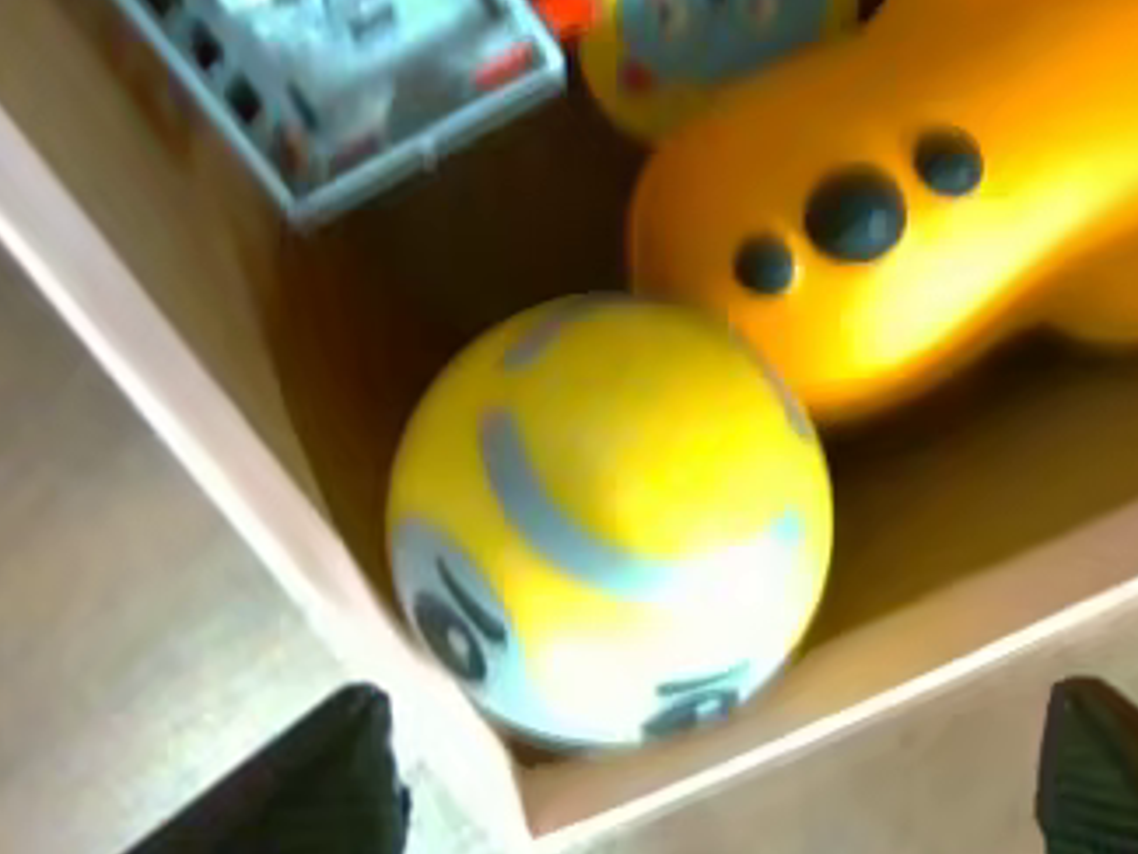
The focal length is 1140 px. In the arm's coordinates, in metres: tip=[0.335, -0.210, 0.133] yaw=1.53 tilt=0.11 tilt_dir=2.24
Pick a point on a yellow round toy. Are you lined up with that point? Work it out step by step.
Yellow round toy: pixel (607, 498)
Spot straight below the gripper: (696, 508)
Error right in the image ~ -0.010 m
Error up in the image ~ 0.002 m
Image right, in the arm's axes = (cos(yaw), sin(yaw)) = (cos(1.53), sin(1.53)) = (0.041, 0.999)
Image up, in the arm's axes = (-sin(yaw), cos(yaw)) = (-0.999, 0.041)
Move = error right * image right + error up * image up = -0.010 * (0.041, 0.999) + 0.002 * (-0.999, 0.041) = (-0.002, -0.010) m
Target = tip + move = (0.335, -0.210) + (-0.002, -0.010) = (0.333, -0.220) m
Length of the move = sqrt((-0.002)**2 + (-0.010)**2) = 0.010 m
Lined up (within 0.02 m)? 0.010 < 0.02, so yes
